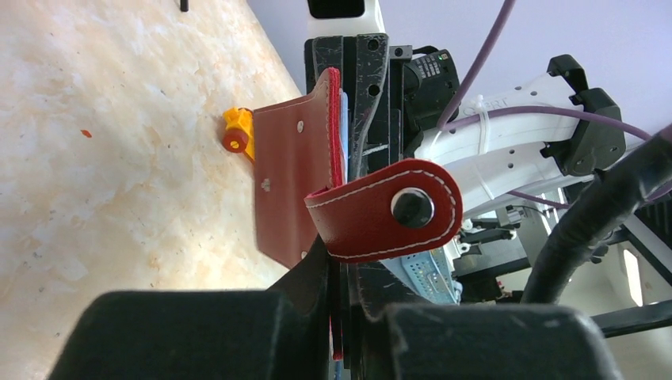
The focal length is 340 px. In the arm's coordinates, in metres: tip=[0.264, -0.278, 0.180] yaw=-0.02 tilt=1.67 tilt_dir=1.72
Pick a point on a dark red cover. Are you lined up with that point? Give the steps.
Dark red cover: pixel (364, 237)
Where the gripper would land if lowered straight down: (101, 335)
Offset right in the picture: about -0.029 m (measured parallel to the ground, though from here the point appears right of the landing spot)
Offset up in the picture: about -0.039 m (measured parallel to the ground, though from here the point appears above the landing spot)
Picture right, in the arm's axes = (cos(yaw), sin(yaw)) = (cos(-0.02), sin(-0.02)) = (1.000, -0.020)
Picture up, in the arm's axes = (-sin(yaw), cos(yaw)) = (0.020, 1.000)
Move = offset right * picture right + offset up * picture up = -0.029 * (1.000, -0.020) + (-0.039) * (0.020, 1.000) = (-0.030, -0.038) m
Goal = tip + move = (0.264, -0.278) + (-0.030, -0.038) = (0.234, -0.316) m
Length of the move = sqrt((-0.030)^2 + (-0.038)^2) = 0.048 m
Lined up (within 0.02 m)? 0.048 >= 0.02, so no
